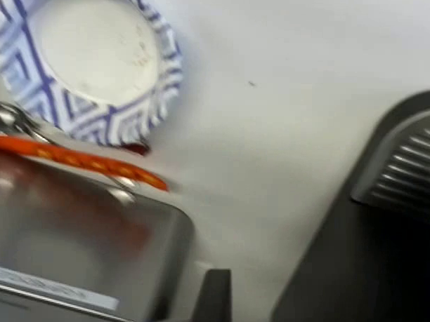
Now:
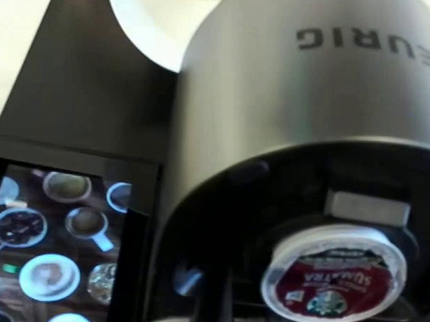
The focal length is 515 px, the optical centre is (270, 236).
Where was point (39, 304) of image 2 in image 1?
out of view
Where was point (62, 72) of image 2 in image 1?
[381, 290]
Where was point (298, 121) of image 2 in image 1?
out of view
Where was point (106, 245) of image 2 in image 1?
out of view
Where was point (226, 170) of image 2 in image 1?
out of view
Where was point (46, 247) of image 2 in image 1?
out of view
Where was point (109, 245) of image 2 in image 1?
out of view
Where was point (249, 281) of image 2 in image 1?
out of view
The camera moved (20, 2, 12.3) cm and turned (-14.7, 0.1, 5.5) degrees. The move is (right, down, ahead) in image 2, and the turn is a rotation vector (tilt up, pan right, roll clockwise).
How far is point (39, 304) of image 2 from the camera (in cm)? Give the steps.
In image 1: out of view, so can't triangulate
Depth by eye ≈ 20.6 cm
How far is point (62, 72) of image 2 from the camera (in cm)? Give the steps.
In image 1: (381, 290)
Lens distortion: small
Without the rotation = (381, 290) rotated by (14.7, -0.1, -5.5) degrees = (379, 146)
Disparity in x = 379 - 62 = 317 px
Pixels from centre = 379 - 270 = 109 px
Depth = (focal length · move right - pixels from centre · move ahead) / disparity = (515 · 20 - 109 · 12.3) / 317 = (10300 - 1340.7) / 317 = 8959.3 / 317 = 28.3 cm
